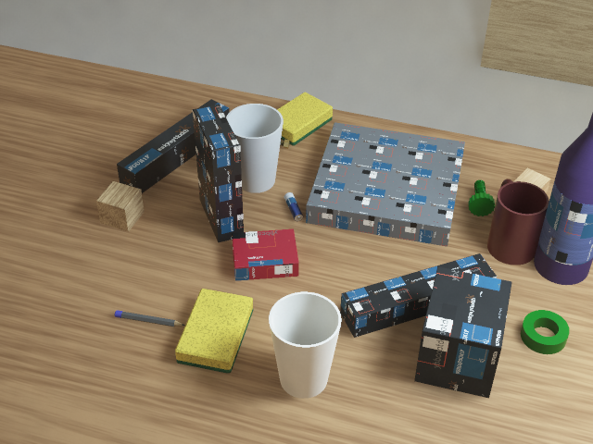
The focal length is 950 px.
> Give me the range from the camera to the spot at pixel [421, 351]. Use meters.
1.14 metres
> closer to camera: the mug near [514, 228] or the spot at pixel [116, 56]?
the mug near [514, 228]
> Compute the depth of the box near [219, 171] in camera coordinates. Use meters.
1.26 metres
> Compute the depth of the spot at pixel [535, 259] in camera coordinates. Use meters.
1.32 metres
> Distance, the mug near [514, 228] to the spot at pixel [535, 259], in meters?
0.07 metres
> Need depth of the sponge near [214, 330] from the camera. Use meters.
1.20 metres
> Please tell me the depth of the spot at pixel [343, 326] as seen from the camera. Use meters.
1.24 metres
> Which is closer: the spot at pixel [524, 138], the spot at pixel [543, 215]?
the spot at pixel [543, 215]
